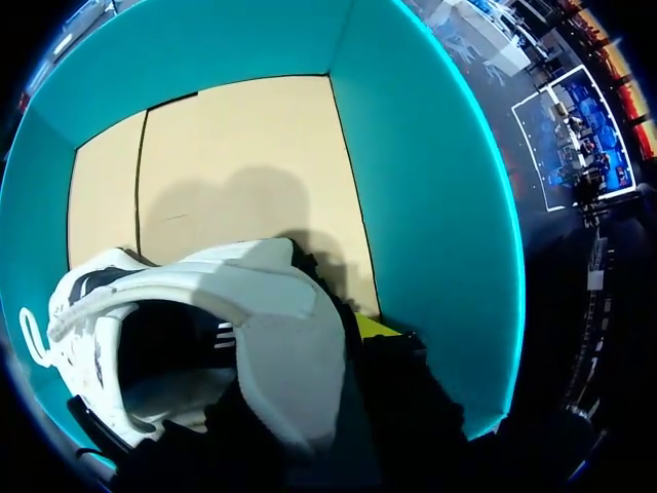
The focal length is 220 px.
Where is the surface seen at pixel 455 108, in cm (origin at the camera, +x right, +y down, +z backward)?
(5.1, -5.3, -6.9)

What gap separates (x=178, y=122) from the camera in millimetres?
154

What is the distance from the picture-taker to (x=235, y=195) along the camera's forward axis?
0.166m

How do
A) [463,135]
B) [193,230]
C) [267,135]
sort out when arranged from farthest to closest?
[267,135], [193,230], [463,135]

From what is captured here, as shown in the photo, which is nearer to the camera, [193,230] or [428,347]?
[428,347]

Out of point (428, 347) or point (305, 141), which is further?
point (305, 141)

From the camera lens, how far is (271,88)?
18.0cm

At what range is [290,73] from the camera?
0.593 feet

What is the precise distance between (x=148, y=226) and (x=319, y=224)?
6.22 inches

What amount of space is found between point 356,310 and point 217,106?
0.774 ft

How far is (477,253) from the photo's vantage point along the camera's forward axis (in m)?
0.076

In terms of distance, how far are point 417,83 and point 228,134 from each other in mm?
162

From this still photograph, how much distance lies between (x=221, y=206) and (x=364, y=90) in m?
0.145

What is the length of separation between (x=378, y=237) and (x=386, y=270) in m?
0.026

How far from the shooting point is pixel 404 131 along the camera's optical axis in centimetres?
10.7

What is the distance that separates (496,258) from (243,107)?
22.7 centimetres

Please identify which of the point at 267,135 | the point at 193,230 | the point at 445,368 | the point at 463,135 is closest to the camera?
the point at 463,135

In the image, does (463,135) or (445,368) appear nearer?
(463,135)

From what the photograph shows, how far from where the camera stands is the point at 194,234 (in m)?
0.154

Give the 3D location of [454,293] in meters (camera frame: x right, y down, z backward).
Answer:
(0.059, 0.028, -0.092)

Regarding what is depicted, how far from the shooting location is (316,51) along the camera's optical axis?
6.20 inches

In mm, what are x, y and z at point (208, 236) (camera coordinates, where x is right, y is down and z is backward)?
(-101, 0, -157)

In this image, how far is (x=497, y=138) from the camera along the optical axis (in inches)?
11.14
